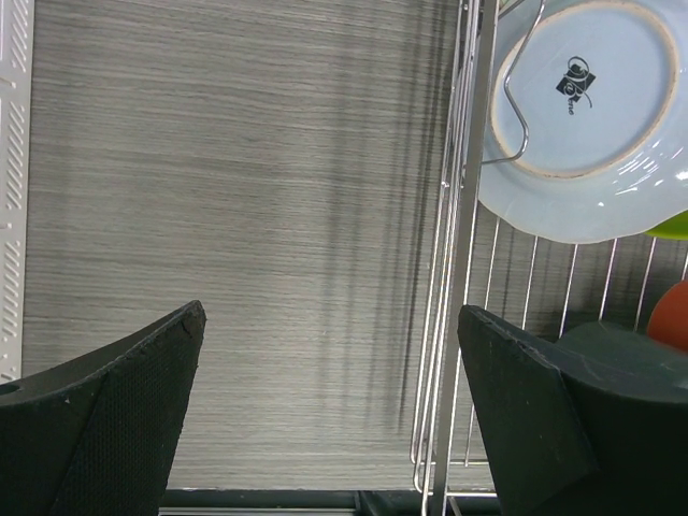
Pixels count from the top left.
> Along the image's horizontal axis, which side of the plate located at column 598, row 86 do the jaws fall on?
left
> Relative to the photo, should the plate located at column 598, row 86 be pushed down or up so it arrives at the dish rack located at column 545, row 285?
down
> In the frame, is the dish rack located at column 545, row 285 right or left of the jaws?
right
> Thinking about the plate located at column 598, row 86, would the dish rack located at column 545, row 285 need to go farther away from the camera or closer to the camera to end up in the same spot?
closer
